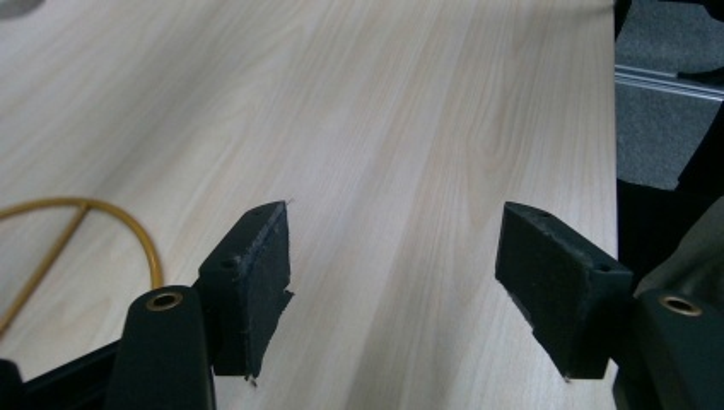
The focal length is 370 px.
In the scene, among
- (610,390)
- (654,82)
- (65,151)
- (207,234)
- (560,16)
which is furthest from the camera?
(654,82)

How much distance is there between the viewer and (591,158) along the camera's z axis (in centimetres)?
21.9

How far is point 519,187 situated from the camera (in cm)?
21.1

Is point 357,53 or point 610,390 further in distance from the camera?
point 357,53

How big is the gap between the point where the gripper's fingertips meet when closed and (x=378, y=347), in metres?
0.08

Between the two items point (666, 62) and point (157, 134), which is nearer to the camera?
point (157, 134)

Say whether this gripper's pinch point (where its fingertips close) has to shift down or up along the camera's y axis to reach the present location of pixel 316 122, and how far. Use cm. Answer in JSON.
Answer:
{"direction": "up", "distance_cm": 6.2}

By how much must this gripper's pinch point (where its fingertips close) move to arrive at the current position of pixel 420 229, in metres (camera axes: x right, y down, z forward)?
(0.022, 0.006, 0.086)

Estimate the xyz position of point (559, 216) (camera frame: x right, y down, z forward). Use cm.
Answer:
(10.7, 0.6, 20.0)

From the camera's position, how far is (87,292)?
189 millimetres

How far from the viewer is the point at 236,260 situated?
0.07m

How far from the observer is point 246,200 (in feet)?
0.70

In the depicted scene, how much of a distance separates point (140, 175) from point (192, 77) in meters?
0.09

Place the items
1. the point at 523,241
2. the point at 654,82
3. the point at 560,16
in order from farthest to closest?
the point at 654,82
the point at 560,16
the point at 523,241

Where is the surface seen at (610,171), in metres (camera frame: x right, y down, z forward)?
(0.144, -0.020, 0.214)

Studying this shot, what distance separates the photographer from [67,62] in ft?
0.97

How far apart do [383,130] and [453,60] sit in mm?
86

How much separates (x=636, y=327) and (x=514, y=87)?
22.0cm

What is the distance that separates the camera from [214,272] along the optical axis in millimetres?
71

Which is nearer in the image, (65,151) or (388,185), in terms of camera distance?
(388,185)

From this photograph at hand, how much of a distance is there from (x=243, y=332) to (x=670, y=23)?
1.79 m

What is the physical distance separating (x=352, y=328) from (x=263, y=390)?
0.05 metres

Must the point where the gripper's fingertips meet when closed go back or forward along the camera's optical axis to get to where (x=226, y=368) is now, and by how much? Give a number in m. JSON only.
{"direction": "back", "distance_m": 0.038}

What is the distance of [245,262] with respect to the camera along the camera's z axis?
0.07 meters

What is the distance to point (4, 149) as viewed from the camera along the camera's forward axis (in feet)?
0.81

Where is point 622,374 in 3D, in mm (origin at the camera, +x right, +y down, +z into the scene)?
(50, 32, 70)

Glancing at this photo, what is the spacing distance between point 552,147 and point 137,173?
25.6cm
